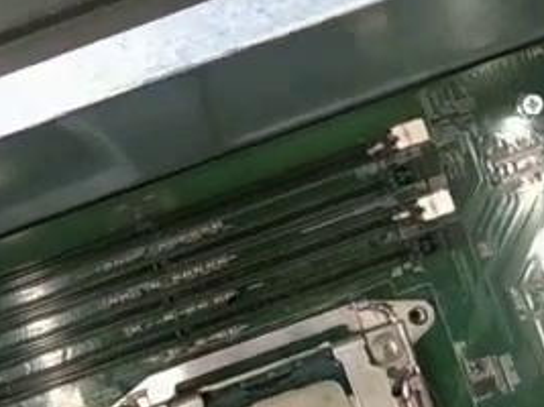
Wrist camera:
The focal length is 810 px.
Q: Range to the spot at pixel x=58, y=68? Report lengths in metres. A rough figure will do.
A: 0.09m, roughly.
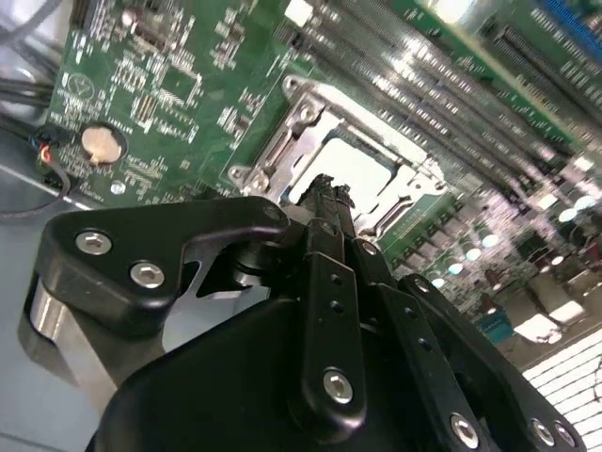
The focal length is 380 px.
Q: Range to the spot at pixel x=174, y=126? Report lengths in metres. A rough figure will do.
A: 0.19m, roughly.
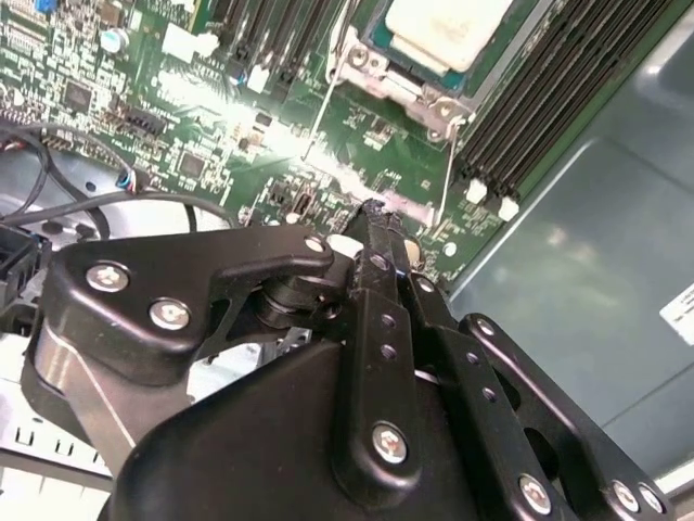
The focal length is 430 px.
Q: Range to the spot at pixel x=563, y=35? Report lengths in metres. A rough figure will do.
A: 0.18m, roughly.
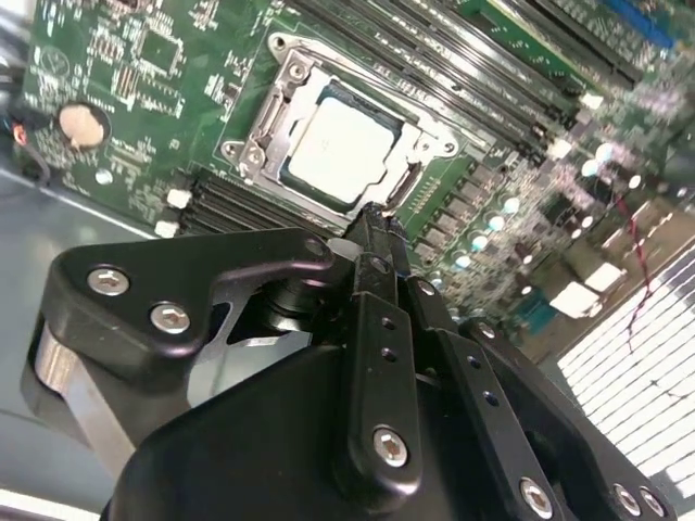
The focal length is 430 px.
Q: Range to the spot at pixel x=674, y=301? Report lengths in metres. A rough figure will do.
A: 0.20m, roughly.
